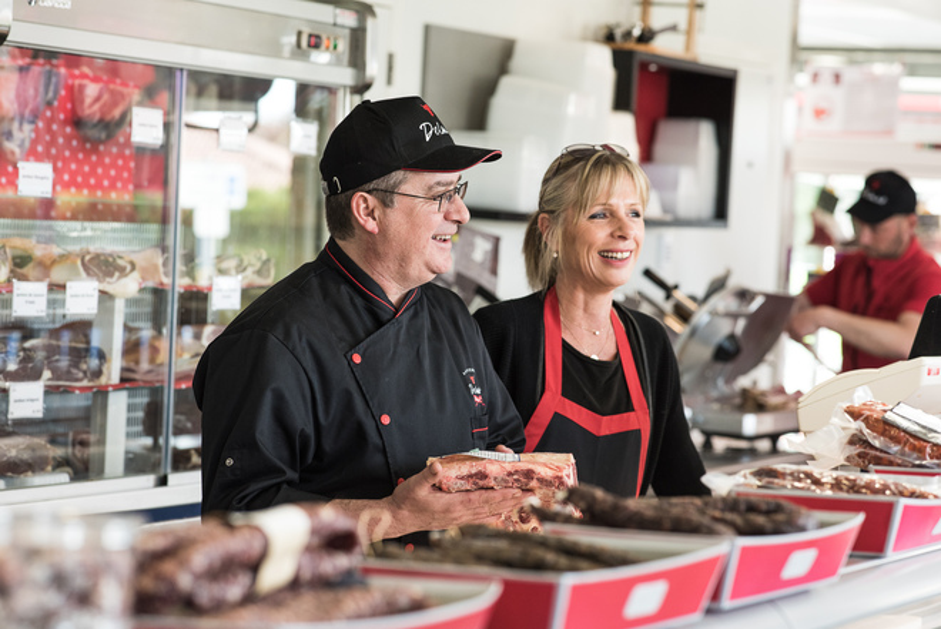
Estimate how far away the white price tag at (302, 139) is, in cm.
427.7
